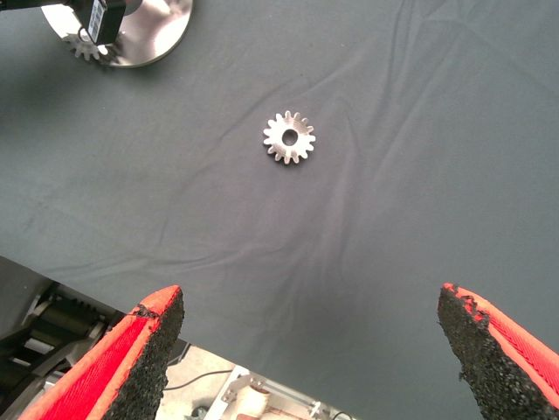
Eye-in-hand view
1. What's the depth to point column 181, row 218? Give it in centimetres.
About 35 cm
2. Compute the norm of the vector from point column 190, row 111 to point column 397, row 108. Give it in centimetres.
About 22 cm
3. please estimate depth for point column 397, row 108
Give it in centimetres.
About 36 cm
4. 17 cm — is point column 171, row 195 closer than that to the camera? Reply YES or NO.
NO
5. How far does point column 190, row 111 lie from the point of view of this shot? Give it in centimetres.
About 34 cm
